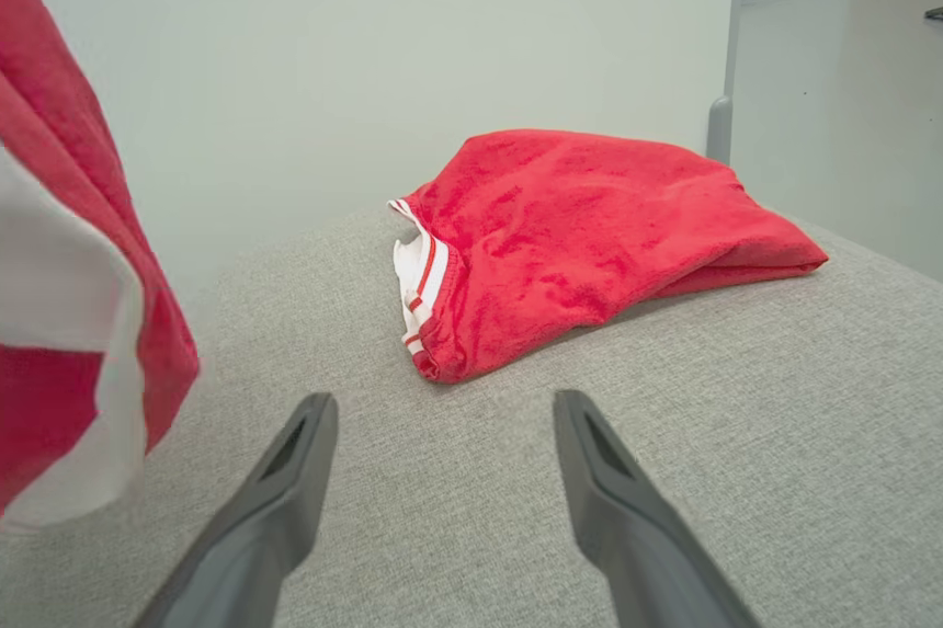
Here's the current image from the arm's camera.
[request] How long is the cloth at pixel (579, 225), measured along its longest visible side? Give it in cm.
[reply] 21.2 centimetres.
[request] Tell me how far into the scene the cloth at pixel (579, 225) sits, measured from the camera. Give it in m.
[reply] 0.302 metres.
